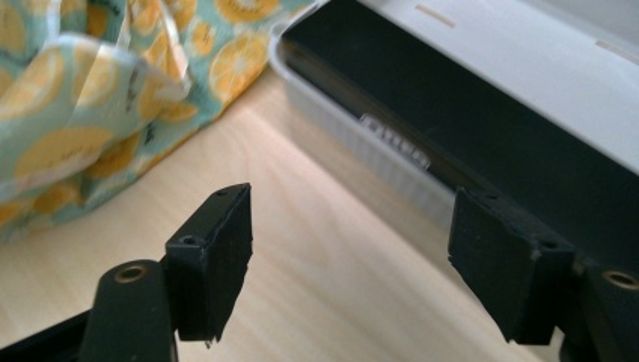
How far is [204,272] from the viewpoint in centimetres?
6.6

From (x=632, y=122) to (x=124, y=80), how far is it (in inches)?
11.53

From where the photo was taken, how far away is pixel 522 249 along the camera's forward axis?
0.229 feet

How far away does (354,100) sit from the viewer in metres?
0.164

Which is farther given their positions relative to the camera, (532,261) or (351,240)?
(351,240)

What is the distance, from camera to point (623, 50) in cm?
21.7

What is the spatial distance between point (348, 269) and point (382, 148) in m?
0.066

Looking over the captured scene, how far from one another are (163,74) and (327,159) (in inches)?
4.22

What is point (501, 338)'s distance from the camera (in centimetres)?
15.6

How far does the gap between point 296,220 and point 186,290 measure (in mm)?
119

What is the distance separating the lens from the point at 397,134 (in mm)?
158

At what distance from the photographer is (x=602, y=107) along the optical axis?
20.2 cm

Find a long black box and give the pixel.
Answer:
(466, 128)

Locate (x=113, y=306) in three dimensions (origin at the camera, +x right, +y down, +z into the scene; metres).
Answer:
(-0.035, 0.022, 0.056)

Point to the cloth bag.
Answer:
(83, 113)

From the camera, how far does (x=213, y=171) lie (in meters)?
0.201

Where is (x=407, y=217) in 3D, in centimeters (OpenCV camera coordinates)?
(4.9, 2.1, 18.2)

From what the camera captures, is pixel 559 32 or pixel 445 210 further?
pixel 559 32
